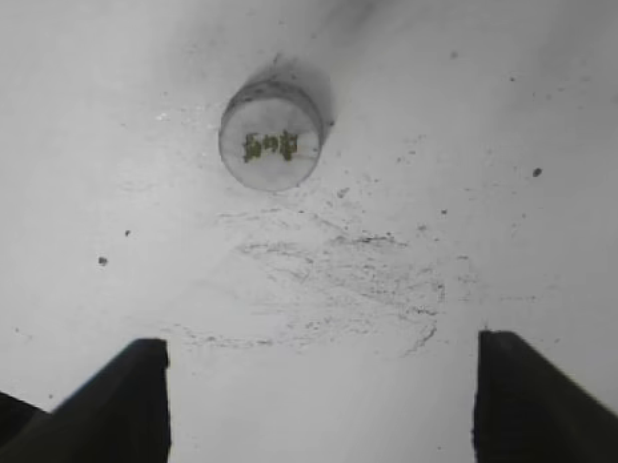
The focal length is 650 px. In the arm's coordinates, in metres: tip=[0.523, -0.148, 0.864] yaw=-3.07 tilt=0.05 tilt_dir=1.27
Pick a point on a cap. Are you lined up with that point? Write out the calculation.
Cap: pixel (271, 139)
Where the gripper would land: (327, 195)
Gap right in the picture ≈ -0.016 m
Gap up in the picture ≈ 0.021 m
Picture right, in the arm's axes = (cos(yaw), sin(yaw)) = (cos(-3.07), sin(-3.07)) = (-0.997, -0.072)
Picture up, in the arm's axes = (-sin(yaw), cos(yaw)) = (0.072, -0.997)
Move = gap right × picture right + gap up × picture up = -0.016 × (-0.997, -0.072) + 0.021 × (0.072, -0.997) = (0.017, -0.020) m
Target = tip + move = (0.523, -0.148) + (0.017, -0.020) = (0.540, -0.168) m
Length of the move = √(0.017² + (-0.020)²) = 0.026 m
Lined up (within 0.02 m)? 0.026 ≥ 0.02, so no
